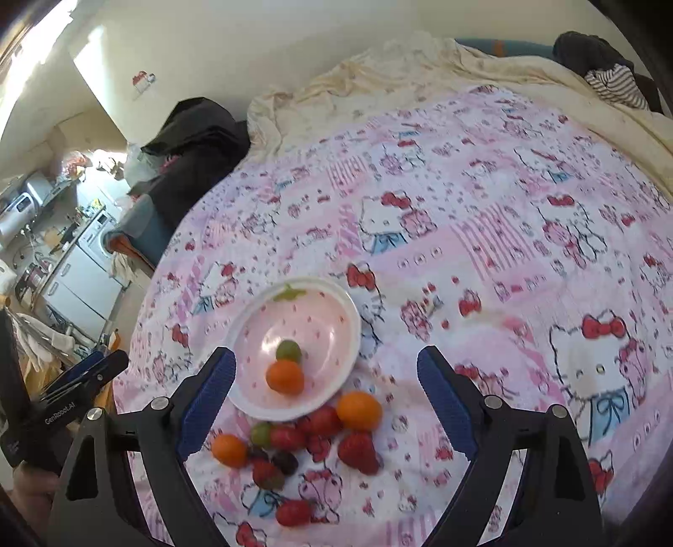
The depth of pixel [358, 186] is 46.9 centimetres.
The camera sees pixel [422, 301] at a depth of 27.8 centimetres.
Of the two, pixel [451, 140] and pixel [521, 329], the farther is pixel [451, 140].
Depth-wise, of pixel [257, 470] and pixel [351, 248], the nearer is pixel [257, 470].
